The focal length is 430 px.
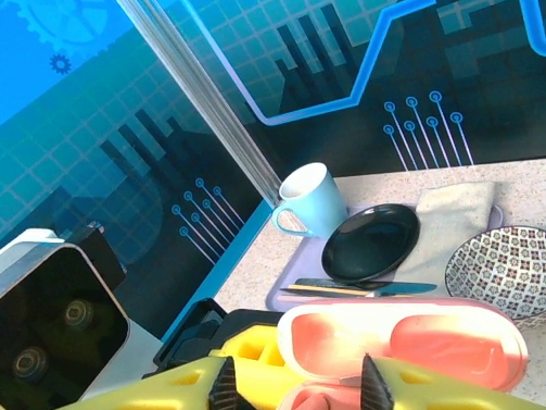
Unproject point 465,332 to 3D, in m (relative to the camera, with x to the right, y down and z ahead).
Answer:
(0.042, 0.028, 0.091)

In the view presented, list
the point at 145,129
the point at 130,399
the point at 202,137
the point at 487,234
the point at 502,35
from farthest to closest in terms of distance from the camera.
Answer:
the point at 202,137 > the point at 145,129 > the point at 502,35 > the point at 487,234 > the point at 130,399

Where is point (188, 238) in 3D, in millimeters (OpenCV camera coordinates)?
(-159, 64, 812)

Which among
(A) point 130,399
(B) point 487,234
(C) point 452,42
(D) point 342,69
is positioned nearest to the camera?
(A) point 130,399

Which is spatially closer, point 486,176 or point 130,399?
point 130,399

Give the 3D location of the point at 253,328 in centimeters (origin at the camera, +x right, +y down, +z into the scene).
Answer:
(-0.7, 4.2, 14.4)

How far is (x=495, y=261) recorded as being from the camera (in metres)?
0.448

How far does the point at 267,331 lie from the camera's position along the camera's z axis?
14.0 cm

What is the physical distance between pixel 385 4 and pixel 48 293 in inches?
21.65

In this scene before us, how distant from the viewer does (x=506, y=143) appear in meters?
0.584

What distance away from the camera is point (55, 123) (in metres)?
0.664

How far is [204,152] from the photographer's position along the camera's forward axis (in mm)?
848

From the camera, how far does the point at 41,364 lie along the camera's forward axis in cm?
12.1

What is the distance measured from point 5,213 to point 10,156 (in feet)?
0.270

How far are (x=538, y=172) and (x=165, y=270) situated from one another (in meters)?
0.616

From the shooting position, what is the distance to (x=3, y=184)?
61.3cm

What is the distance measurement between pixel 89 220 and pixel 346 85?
18.12 inches

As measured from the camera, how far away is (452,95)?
58.1 centimetres

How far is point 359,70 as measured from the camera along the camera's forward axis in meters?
0.635

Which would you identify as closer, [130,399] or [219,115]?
[130,399]

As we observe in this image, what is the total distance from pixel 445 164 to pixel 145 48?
552 millimetres

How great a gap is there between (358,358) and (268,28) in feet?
2.126
